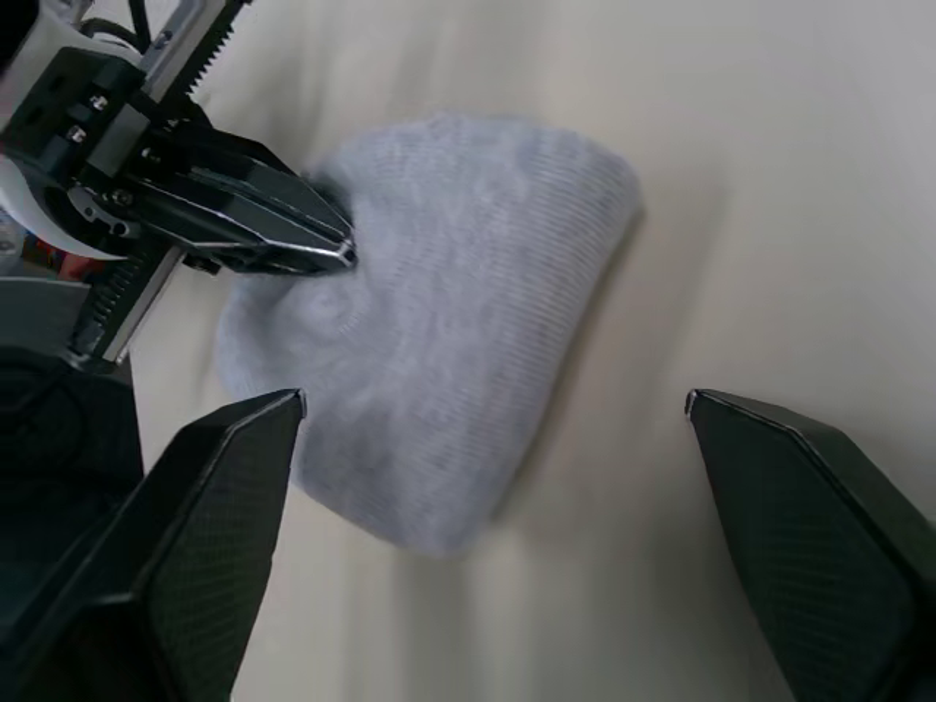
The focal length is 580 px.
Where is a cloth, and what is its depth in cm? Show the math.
Pixel: (424, 351)
Endpoints: (320, 501), (495, 118)
Apparent size = sqrt((495 - 320)^2 + (501 - 118)^2) = 421 px
Actual size ≈ 8.6 cm
Depth = focal length * actual size / apparent size = 580 * 8.6 / 421 = 11.8 cm
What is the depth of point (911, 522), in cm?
5.9
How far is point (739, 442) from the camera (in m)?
0.085
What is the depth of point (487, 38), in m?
0.170
